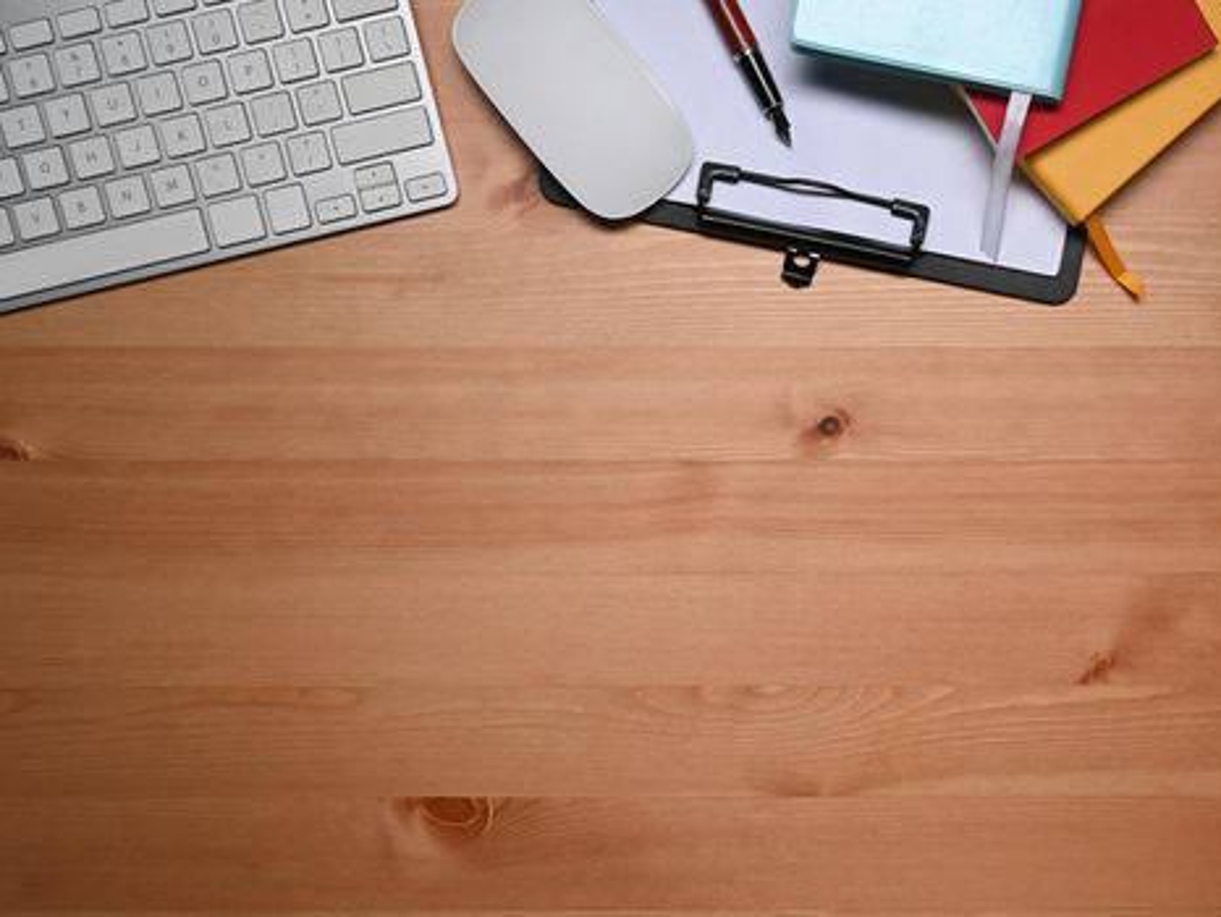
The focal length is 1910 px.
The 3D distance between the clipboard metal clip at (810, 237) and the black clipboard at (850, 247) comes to 16 millimetres.
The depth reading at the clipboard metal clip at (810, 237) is 768 millimetres.
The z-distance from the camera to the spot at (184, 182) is 758 millimetres.
